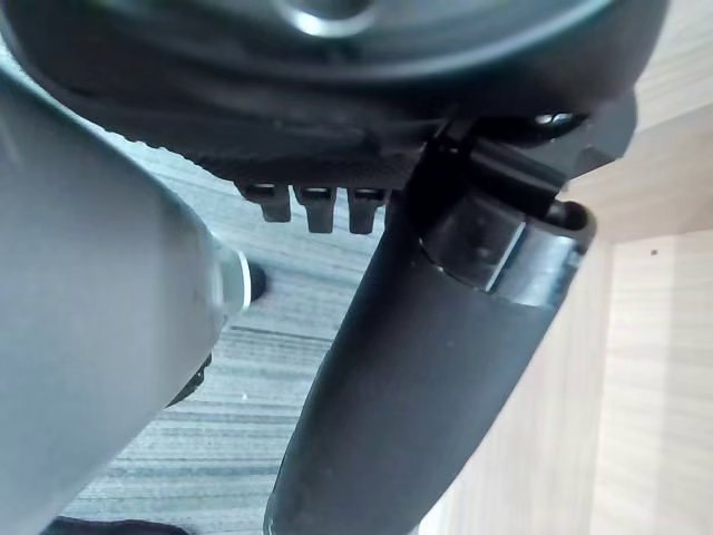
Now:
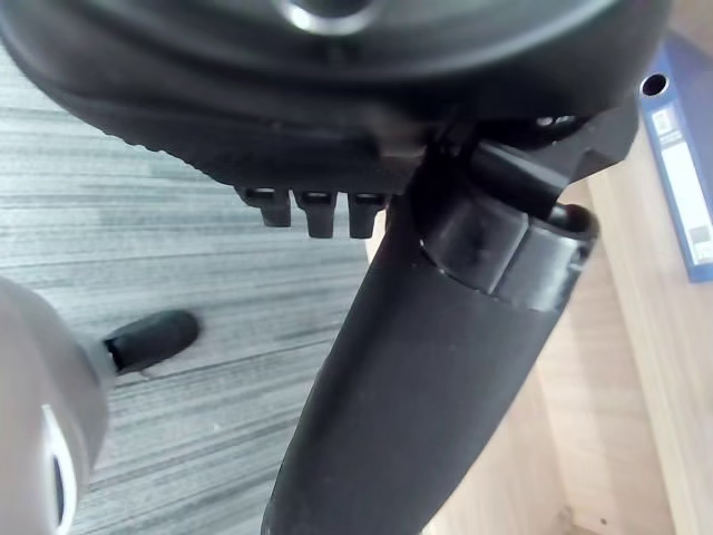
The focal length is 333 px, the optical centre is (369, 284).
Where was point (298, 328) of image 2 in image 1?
hidden
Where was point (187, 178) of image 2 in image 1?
hidden
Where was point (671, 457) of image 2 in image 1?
out of view
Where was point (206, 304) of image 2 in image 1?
[280, 266]
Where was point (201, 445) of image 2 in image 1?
[223, 409]
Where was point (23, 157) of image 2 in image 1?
hidden
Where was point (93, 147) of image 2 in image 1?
hidden
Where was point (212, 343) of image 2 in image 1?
[272, 308]
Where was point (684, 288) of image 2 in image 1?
out of view
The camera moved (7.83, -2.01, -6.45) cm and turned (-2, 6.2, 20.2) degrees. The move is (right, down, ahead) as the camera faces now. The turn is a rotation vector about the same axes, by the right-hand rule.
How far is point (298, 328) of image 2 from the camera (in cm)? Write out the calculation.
Same point in image 1: hidden, so can't triangulate
Depth: about 62.6 cm
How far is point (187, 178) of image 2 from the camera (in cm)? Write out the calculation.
Same point in image 1: hidden, so can't triangulate
Depth: about 58.1 cm
